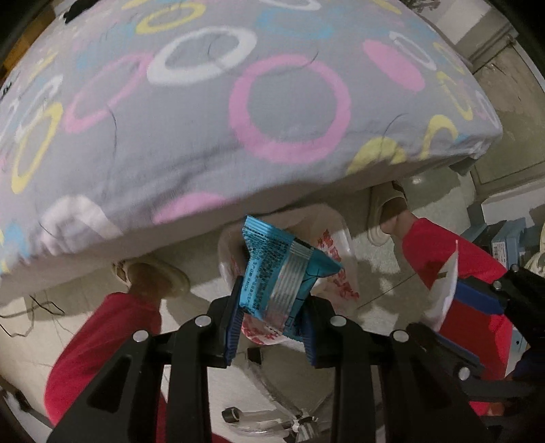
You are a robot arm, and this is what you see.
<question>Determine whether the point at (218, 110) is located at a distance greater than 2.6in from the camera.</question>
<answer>yes</answer>
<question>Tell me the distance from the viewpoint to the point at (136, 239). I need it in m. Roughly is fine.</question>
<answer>~0.16m</answer>
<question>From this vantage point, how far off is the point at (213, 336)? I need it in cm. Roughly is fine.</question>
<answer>~7cm</answer>
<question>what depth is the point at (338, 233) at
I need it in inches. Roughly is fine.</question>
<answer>~15in</answer>
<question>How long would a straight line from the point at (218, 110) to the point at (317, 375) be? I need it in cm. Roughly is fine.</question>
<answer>~69cm</answer>
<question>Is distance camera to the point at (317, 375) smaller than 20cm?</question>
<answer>no</answer>
